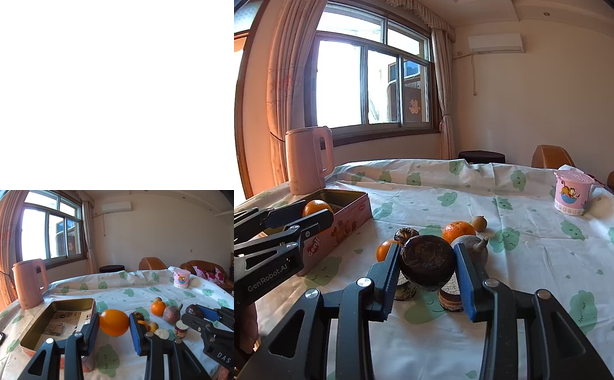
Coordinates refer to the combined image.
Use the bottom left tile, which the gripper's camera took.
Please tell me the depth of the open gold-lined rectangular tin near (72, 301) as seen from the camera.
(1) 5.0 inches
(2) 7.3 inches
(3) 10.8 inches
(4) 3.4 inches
3
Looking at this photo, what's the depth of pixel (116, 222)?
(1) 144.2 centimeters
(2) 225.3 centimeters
2
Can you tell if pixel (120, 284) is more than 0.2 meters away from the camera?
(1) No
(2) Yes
2
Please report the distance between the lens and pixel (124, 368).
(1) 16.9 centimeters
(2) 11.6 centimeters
2
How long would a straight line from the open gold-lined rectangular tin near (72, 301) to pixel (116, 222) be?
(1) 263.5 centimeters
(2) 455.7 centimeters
1
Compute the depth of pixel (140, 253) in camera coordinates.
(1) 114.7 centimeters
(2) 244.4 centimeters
2
